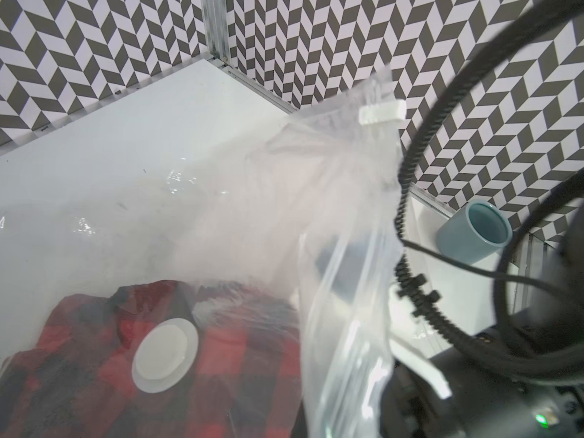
| the spot at pixel x=205, y=47 depth value | 20.9 inches |
| the spot at pixel x=196, y=207 distance from lens | 14.1 inches |
| the glazed teal cup at pixel x=474, y=236 depth | 12.9 inches |
| depth of the spot at pixel x=256, y=412 | 9.1 inches |
| direct distance the spot at pixel x=205, y=47–the spot at pixel x=254, y=62 | 4.1 inches |
